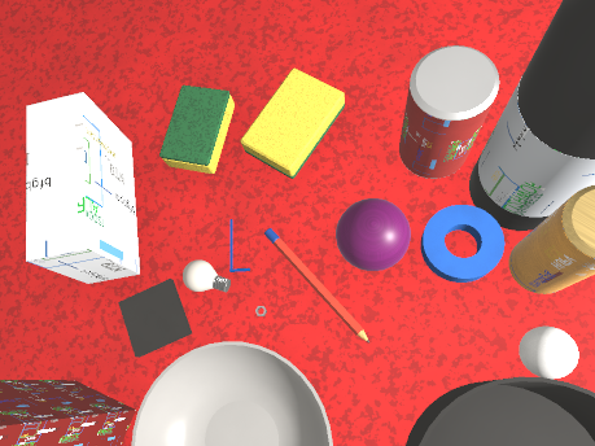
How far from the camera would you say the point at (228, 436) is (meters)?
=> 0.443 m
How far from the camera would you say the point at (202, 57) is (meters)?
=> 0.581 m
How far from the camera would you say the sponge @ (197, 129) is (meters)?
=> 0.520 m
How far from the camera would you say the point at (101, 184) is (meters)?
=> 0.458 m
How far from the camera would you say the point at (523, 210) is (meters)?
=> 0.429 m
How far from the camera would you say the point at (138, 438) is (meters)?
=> 0.409 m
